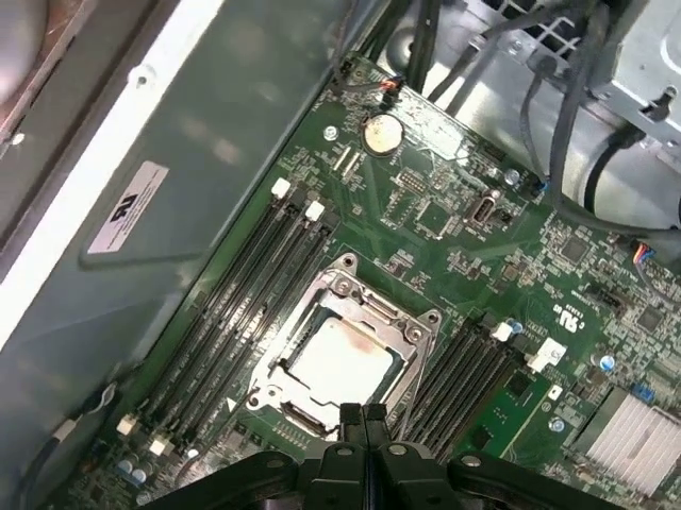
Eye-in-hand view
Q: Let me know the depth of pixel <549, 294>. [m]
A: 0.232
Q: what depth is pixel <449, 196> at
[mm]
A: 229
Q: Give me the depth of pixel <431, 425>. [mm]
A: 232
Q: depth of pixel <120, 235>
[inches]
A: 4.9
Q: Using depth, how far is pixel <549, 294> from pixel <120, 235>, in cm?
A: 21.2
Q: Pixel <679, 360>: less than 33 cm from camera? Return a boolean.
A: true
